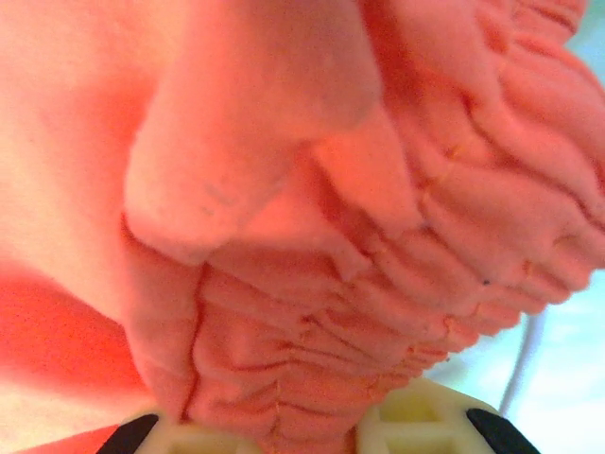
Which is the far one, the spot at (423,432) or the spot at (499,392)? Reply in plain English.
Out of the spot at (423,432) and the spot at (499,392), the one further from the camera is the spot at (499,392).
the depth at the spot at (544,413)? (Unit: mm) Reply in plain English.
The spot at (544,413) sits 109 millimeters from the camera.
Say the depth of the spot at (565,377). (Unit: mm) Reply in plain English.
The spot at (565,377) appears at a camera distance of 106 millimeters.
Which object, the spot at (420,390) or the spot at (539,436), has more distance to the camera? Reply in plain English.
Between the spot at (539,436) and the spot at (420,390), the one that lies farther from the camera is the spot at (539,436).
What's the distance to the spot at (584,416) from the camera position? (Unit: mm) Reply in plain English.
From the lens, the spot at (584,416) is about 109 millimeters away.
